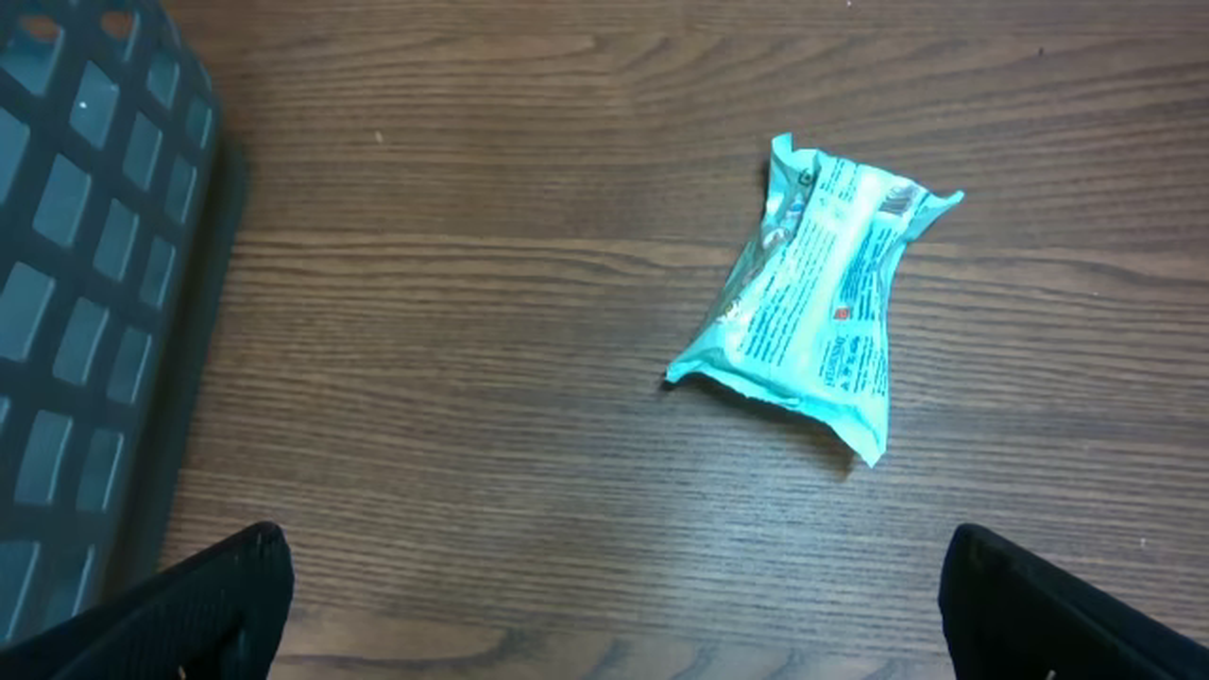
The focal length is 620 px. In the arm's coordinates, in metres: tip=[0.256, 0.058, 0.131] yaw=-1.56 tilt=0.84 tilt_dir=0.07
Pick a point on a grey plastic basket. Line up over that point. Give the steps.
Grey plastic basket: at (119, 167)
Going straight down, the gripper lands at: (628, 576)
Gap right in the image ~ -0.167 m
Gap up in the image ~ 0.124 m
Image right, in the arm's axes = (cos(yaw), sin(yaw)) = (cos(-1.56), sin(-1.56)) = (0.011, -1.000)
Image up, in the arm's axes = (-sin(yaw), cos(yaw)) = (1.000, 0.011)
Move = gap right * image right + gap up * image up = -0.167 * (0.011, -1.000) + 0.124 * (1.000, 0.011) = (0.122, 0.168) m
Target = tip + move = (0.256, 0.058) + (0.122, 0.168) = (0.378, 0.226) m
Distance to move = sqrt(0.122**2 + 0.168**2) = 0.208 m
Lined up before the move (within 0.02 m)? 0.208 >= 0.02, so no
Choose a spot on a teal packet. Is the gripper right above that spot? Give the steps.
Teal packet: at (790, 346)
Going straight down, the gripper lands at: (628, 576)
Gap right in the image ~ 0.060 m
Gap up in the image ~ 0.077 m
Image right, in the arm's axes = (cos(yaw), sin(yaw)) = (cos(-1.56), sin(-1.56)) = (0.011, -1.000)
Image up, in the arm's axes = (-sin(yaw), cos(yaw)) = (1.000, 0.011)
Move = gap right * image right + gap up * image up = 0.060 * (0.011, -1.000) + 0.077 * (1.000, 0.011) = (0.078, -0.059) m
Target = tip + move = (0.256, 0.058) + (0.078, -0.059) = (0.334, -0.001) m
Distance to move = sqrt(0.078**2 + (-0.059)**2) = 0.098 m
Lined up (within 0.02 m)? 0.098 >= 0.02, so no
